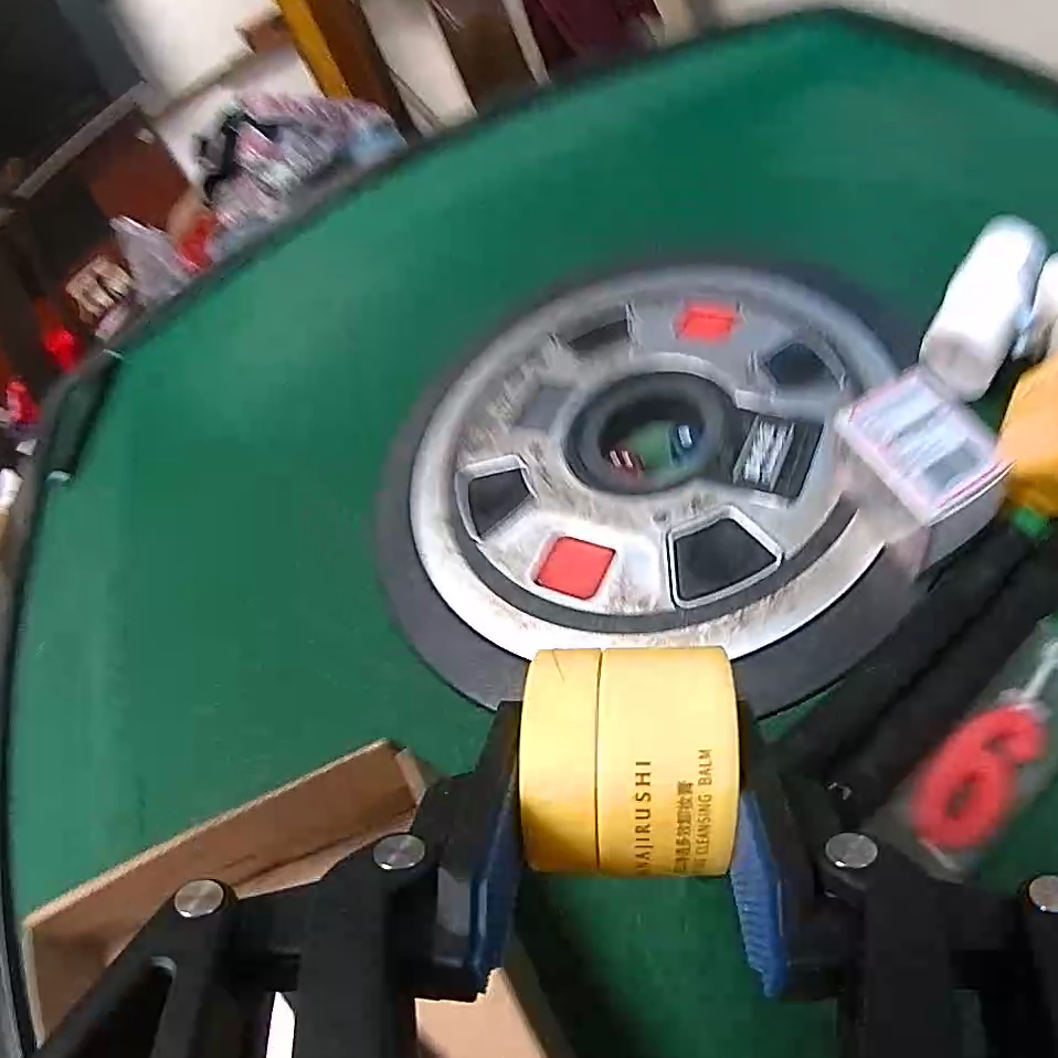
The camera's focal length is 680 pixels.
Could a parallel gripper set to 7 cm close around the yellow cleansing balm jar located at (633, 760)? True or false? true
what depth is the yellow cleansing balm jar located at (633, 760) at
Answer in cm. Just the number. 10
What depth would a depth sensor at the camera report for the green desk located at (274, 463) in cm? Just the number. 30
